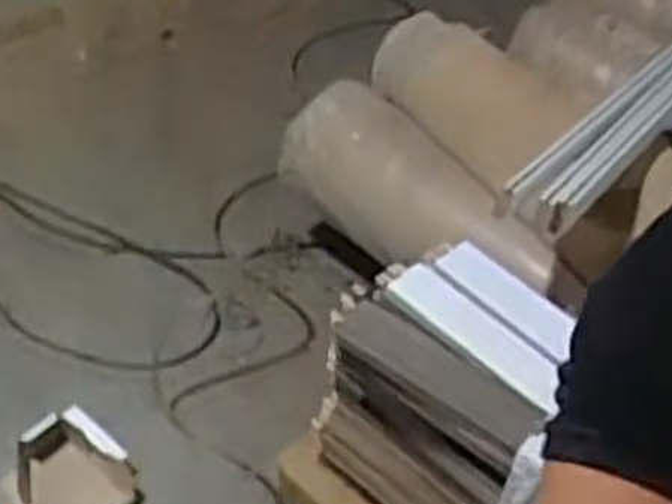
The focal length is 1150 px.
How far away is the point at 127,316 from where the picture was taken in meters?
1.656

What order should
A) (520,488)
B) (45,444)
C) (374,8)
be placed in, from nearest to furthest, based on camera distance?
(520,488)
(45,444)
(374,8)

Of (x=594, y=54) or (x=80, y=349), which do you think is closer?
(x=80, y=349)

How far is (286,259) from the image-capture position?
69.53 inches

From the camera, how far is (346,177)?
1650 millimetres

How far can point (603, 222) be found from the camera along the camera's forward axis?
1.406 meters

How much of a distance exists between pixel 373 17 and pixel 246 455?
3.393 ft

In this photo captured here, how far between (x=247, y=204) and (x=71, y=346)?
1.203 ft

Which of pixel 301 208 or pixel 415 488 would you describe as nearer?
pixel 415 488

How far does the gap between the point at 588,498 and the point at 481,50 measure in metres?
1.344

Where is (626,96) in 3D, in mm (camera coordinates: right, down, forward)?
(343, -187, 1438)

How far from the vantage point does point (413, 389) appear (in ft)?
3.727

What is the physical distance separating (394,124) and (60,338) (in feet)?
1.829

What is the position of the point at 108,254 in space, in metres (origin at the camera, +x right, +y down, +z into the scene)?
(-0.351, 0.005, 1.746)

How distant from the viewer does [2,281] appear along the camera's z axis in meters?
1.642

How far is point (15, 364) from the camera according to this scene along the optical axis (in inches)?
60.89

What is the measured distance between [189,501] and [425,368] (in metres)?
0.476

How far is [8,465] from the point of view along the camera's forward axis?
1463 millimetres

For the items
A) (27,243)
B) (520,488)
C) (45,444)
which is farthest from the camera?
(27,243)

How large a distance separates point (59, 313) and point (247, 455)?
35.2 centimetres

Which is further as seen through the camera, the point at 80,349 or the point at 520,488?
the point at 80,349

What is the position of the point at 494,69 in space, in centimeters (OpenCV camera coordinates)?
(22.1, -25.9, 167.3)

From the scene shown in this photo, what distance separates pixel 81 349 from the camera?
1598mm
